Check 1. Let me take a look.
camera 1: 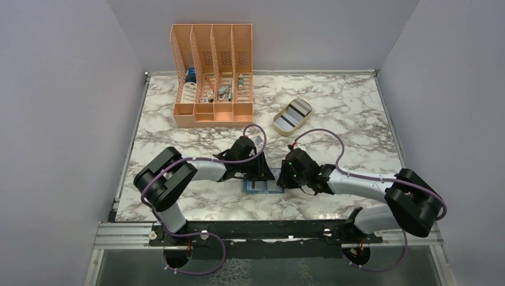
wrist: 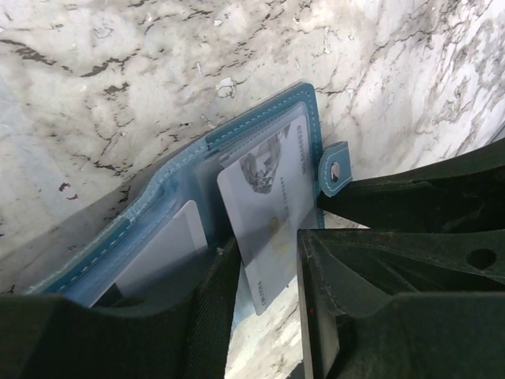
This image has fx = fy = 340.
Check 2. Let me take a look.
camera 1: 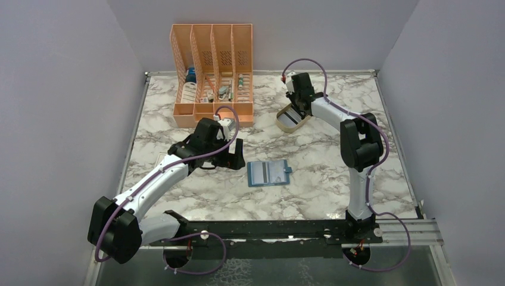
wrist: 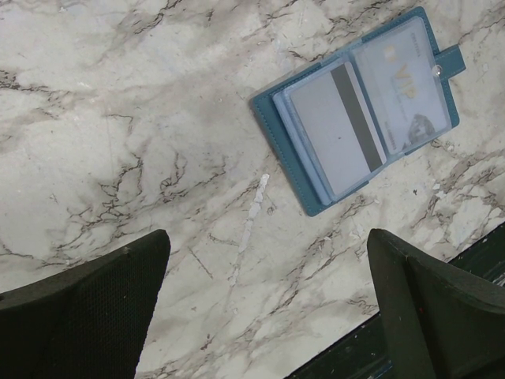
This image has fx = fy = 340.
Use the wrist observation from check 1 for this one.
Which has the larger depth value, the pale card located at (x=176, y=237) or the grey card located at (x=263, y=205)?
Farther: the grey card
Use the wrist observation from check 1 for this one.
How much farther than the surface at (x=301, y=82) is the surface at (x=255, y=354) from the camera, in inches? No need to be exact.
2 in more distance.
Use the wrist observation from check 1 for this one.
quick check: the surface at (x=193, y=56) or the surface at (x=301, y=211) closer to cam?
The surface at (x=193, y=56) is the nearer one.
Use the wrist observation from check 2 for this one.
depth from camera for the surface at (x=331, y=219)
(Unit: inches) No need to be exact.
11 in, roughly.
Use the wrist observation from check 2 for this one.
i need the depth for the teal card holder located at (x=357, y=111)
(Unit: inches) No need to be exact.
Close to 10 in.
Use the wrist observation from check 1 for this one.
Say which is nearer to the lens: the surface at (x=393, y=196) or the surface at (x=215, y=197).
The surface at (x=215, y=197), by the look of it.
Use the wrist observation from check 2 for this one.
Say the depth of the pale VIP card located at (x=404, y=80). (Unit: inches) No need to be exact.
Maybe 10 in.
